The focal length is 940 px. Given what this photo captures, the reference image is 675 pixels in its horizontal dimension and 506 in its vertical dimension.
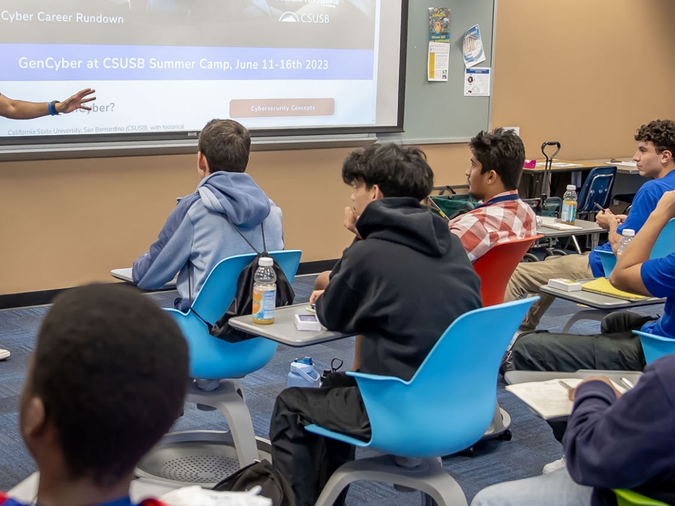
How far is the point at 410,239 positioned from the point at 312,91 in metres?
4.27

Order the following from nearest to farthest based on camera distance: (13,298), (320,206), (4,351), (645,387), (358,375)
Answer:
(645,387), (358,375), (4,351), (13,298), (320,206)

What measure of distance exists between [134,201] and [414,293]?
390 centimetres

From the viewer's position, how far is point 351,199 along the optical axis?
6.97m

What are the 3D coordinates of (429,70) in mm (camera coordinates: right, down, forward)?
(701, -1394, 7287)

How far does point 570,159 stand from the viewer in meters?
8.40

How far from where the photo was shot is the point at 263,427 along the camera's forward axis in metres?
3.92

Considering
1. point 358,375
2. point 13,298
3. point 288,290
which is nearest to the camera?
point 358,375

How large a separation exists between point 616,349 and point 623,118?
5799 mm

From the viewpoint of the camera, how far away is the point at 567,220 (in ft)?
17.4

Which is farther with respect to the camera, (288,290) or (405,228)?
(288,290)

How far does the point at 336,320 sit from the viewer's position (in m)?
2.55

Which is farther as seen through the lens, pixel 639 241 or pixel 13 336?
pixel 13 336

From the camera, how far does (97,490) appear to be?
1.02 m

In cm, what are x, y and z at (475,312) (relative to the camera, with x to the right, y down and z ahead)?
(32, 14, 223)

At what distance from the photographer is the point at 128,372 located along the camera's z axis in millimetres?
987

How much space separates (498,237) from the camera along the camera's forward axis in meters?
3.57

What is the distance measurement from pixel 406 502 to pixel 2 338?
9.28ft

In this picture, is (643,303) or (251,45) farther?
(251,45)

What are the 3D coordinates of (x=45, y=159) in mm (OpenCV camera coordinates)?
(-1739, -553, 5630)

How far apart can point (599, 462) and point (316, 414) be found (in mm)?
1020

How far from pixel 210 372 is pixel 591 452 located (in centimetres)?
169

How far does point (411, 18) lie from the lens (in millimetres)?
7073
